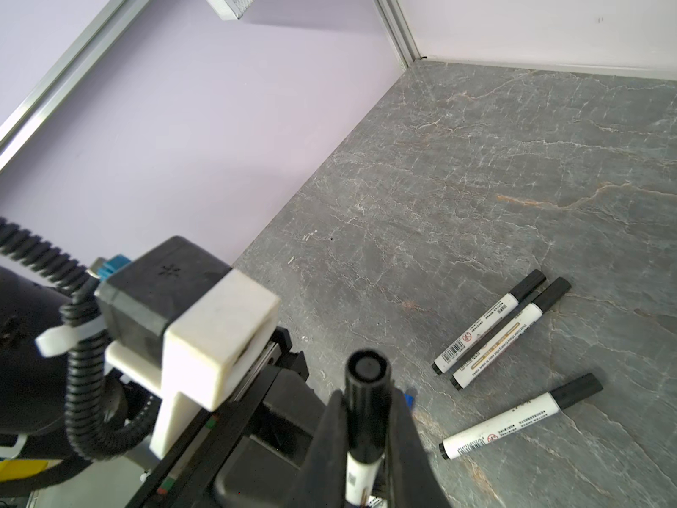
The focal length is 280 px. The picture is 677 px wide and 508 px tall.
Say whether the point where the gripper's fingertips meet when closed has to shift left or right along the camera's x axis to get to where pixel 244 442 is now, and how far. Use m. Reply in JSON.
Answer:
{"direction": "left", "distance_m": 0.048}

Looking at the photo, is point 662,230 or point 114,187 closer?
point 662,230

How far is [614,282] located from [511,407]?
13.5cm

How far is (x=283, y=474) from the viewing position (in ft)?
0.41

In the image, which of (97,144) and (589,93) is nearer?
(589,93)

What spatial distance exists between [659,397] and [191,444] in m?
0.30

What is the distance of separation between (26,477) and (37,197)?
1.753ft

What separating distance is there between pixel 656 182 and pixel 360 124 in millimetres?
508

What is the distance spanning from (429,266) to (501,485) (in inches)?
8.12

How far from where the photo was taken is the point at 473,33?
468 millimetres

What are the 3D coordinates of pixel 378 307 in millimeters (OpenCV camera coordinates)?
(55, 66, 372)

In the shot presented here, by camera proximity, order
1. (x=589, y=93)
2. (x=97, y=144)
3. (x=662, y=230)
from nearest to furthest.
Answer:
(x=662, y=230) < (x=589, y=93) < (x=97, y=144)

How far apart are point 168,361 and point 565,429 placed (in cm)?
27.3

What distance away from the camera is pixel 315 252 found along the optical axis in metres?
0.51

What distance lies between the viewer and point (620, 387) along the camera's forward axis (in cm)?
19.8

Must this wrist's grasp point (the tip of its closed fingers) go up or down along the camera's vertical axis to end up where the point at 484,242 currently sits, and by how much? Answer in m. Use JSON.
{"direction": "up", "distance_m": 0.060}

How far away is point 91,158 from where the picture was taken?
534mm

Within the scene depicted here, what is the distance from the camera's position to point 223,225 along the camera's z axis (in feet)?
2.20

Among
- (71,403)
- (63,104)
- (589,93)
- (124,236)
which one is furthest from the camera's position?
(124,236)

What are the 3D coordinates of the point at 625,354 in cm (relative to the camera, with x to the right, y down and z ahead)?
(22.5, 7.4, 20.4)

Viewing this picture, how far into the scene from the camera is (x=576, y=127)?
0.31 m

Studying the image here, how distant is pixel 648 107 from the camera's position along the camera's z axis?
0.882 feet

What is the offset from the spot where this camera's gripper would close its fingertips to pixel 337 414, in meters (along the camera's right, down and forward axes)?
(-0.008, -0.007, -0.016)

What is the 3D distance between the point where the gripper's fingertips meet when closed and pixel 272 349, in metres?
0.09

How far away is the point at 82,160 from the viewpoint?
53.2 centimetres

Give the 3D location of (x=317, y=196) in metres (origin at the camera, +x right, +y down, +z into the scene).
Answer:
(-0.039, -0.113, 0.596)

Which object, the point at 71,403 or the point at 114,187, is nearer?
the point at 71,403
